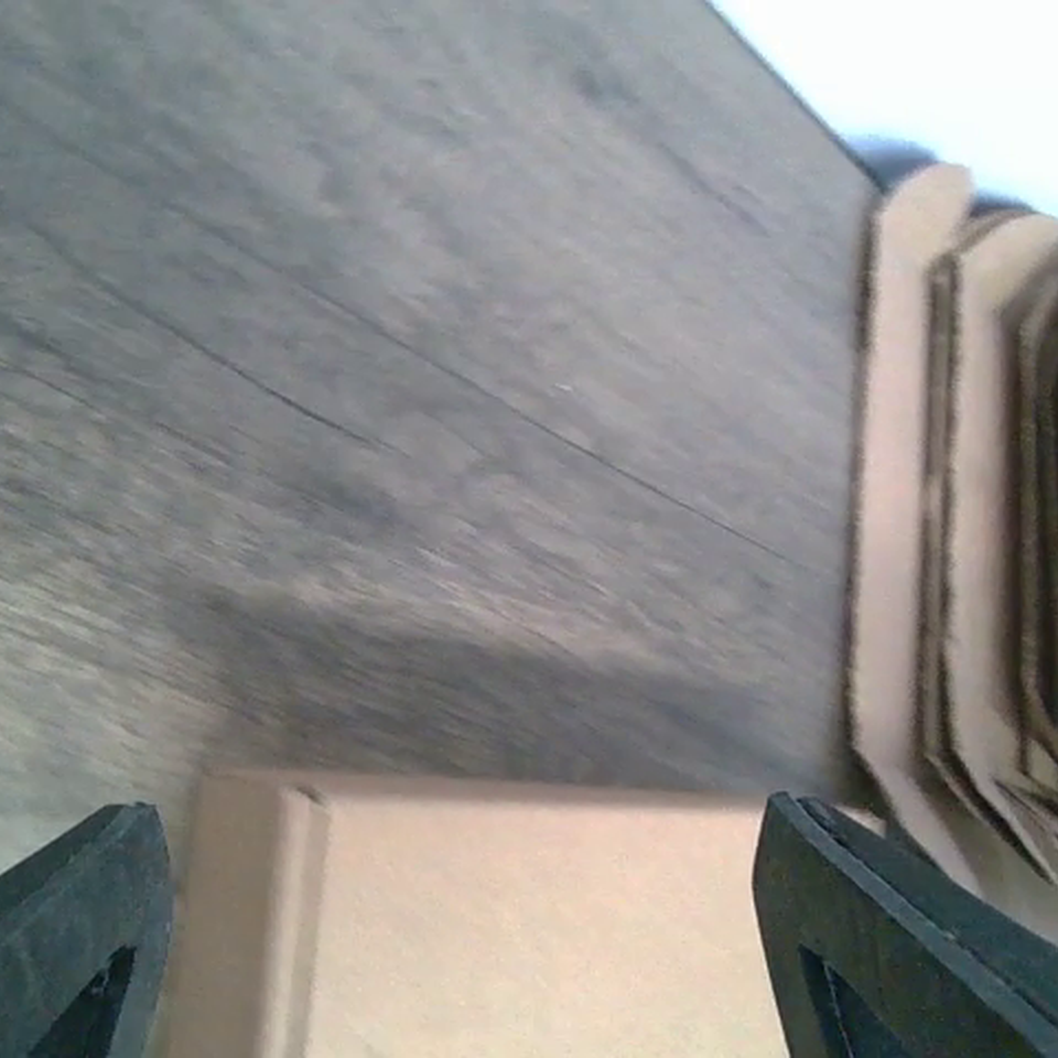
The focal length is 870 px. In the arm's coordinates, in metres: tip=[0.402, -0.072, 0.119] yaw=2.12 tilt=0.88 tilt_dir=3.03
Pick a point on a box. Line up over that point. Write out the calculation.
Box: pixel (369, 915)
Going straight down, the gripper lands at: (155, 794)
Offset right in the image ≈ 0.023 m
Offset up in the image ≈ -0.019 m
Image right, in the arm's axes = (cos(yaw), sin(yaw)) = (cos(2.12), sin(2.12)) = (-0.522, 0.853)
Image up, in the arm's axes = (-sin(yaw), cos(yaw)) = (-0.853, -0.522)
Move = offset right · image right + offset up · image up = 0.023 · (-0.522, 0.853) + (-0.019) · (-0.853, -0.522) = (0.004, 0.030) m
New position = tip + move = (0.402, -0.072) + (0.004, 0.030) = (0.406, -0.042) m
Length of the move = √(0.004² + 0.030²) = 0.030 m
Lined up before moving (within 0.02 m)? 0.030 ≥ 0.02, so no
